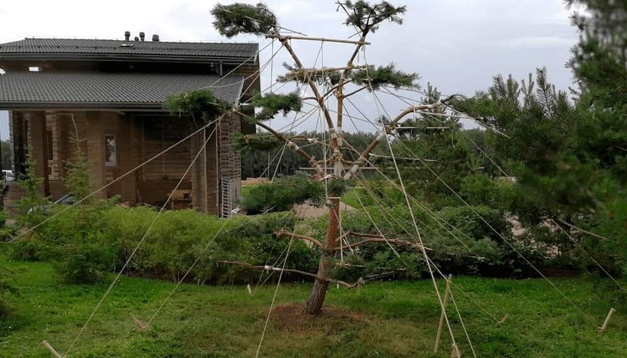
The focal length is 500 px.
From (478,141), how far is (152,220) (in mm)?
7259

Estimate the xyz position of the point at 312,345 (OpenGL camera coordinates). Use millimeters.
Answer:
(-9, -1659, -5008)

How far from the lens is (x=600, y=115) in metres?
3.50

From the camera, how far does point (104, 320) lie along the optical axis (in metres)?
5.79

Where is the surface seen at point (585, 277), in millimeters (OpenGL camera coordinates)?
(2577, -937, -4762)

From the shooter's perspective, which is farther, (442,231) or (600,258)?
(442,231)

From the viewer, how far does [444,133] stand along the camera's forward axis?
1019 centimetres

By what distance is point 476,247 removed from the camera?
5.50 metres

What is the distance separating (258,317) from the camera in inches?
234

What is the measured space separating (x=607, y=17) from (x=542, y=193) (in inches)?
27.6

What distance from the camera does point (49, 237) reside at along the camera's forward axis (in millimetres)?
7566

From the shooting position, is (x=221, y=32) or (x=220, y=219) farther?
(x=220, y=219)

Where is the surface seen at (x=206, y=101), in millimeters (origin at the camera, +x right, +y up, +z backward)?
(-1172, 847, -5500)

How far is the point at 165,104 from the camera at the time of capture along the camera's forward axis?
5594mm

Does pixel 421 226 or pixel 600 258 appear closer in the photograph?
pixel 600 258

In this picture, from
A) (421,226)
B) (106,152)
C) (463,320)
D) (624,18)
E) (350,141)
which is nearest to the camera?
(624,18)

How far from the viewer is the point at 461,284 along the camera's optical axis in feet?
25.4

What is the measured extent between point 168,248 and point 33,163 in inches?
99.1

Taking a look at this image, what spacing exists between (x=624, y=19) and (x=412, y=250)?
6.35 metres

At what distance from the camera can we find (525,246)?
28.5 feet

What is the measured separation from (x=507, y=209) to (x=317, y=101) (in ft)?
7.61

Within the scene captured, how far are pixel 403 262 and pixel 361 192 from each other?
263 inches

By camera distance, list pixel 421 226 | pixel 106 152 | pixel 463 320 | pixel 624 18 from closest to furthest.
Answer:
pixel 624 18
pixel 463 320
pixel 421 226
pixel 106 152
